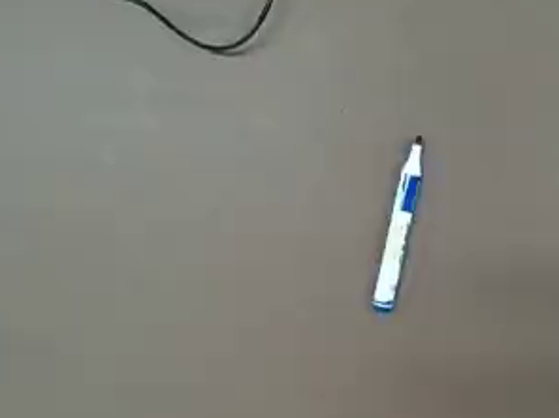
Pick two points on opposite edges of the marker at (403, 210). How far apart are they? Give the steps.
True size ≈ 13.6 cm
Edge pixels: (381, 312), (419, 137)
Size in pixels = √((419 − 381)² + (312 − 137)²) = 179 px
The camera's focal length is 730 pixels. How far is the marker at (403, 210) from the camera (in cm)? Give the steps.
Depth = focal length × true size / size in pixels = 730 × 13.6 / 179 = 55.5 cm
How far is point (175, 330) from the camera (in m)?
0.569
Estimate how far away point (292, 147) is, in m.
0.556
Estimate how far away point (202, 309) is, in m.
0.568
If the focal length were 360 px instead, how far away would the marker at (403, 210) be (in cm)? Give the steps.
Depth = focal length × true size / size in pixels = 360 × 13.6 / 179 = 27.4 cm
